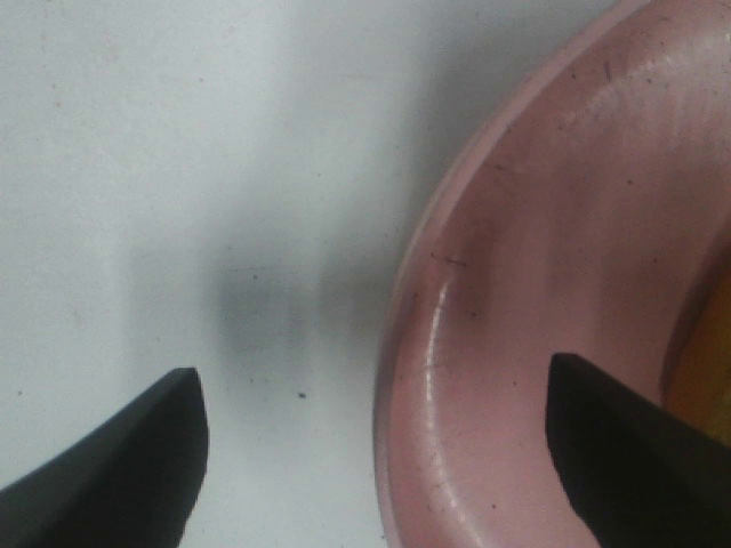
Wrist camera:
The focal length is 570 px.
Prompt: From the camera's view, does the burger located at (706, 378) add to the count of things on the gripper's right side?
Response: yes

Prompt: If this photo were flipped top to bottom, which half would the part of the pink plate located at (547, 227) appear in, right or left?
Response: right

